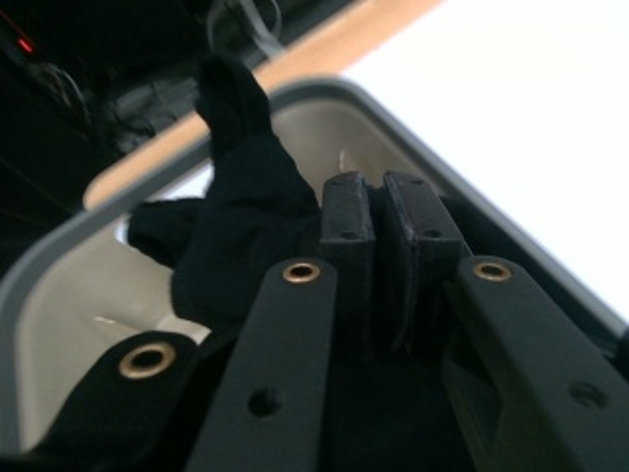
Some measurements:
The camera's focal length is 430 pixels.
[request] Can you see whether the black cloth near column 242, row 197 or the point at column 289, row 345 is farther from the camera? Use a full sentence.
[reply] Of the two, the black cloth near column 242, row 197 and the point at column 289, row 345, the farther is the black cloth near column 242, row 197.
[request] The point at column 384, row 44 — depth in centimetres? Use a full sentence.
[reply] The scene depth at the point at column 384, row 44 is 34.4 cm.
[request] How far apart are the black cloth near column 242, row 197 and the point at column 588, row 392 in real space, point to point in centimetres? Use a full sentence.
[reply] The 3D distance between the black cloth near column 242, row 197 and the point at column 588, row 392 comes to 15.5 cm.
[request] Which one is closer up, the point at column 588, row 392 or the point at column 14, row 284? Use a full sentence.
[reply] Depth-wise, of the point at column 588, row 392 and the point at column 14, row 284, the nearer is the point at column 588, row 392.
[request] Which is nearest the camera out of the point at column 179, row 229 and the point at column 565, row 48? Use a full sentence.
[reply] Weighing the point at column 179, row 229 against the point at column 565, row 48 for camera distance, the nearer is the point at column 179, row 229.
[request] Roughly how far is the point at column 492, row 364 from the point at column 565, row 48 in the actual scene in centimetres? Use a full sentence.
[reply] Going straight from the point at column 492, row 364 to the point at column 565, row 48 covers 29.5 cm.
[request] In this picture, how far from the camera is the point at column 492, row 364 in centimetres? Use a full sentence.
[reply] From the viewpoint of this photo, the point at column 492, row 364 is 6.3 cm away.
